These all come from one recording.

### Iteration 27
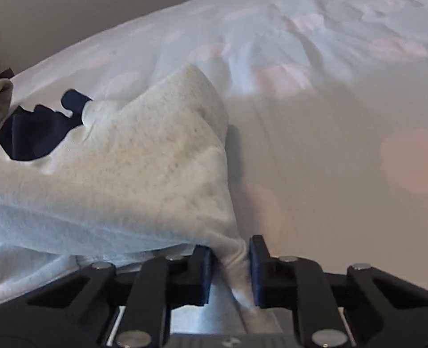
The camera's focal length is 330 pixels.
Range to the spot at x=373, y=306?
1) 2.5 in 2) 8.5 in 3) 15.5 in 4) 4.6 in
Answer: 1
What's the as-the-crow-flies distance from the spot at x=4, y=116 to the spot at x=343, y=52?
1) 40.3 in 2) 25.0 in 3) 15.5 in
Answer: 2
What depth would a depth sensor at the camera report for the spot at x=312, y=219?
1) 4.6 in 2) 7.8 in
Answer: 2

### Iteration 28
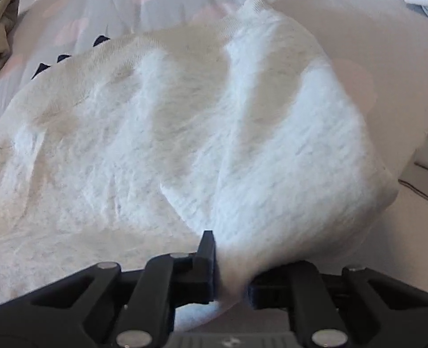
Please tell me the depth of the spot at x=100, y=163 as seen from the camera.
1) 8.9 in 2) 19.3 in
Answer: 1
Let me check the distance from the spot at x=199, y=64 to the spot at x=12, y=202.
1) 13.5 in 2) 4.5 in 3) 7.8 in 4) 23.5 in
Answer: 3
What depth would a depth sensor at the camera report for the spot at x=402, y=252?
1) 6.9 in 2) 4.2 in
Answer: 1
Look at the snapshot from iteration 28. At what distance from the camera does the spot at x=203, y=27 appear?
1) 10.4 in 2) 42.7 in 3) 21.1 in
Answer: 1
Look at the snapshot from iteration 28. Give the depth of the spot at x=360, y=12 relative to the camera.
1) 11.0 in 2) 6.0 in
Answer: 1
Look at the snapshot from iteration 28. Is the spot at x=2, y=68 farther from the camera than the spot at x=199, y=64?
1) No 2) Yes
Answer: 2
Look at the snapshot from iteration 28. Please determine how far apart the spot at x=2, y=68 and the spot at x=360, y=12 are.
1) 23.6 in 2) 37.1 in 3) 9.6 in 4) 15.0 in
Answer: 1
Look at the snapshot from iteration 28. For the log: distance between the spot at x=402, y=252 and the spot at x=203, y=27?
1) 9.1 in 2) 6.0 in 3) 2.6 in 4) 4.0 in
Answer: 1
